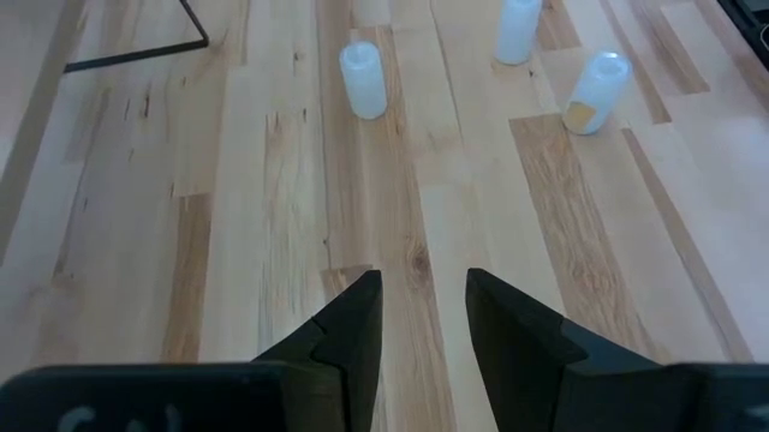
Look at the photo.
the small white bottle near (607, 73) camera depth:
28.4 cm
width (the small white bottle near (607, 73)):
3.1 cm
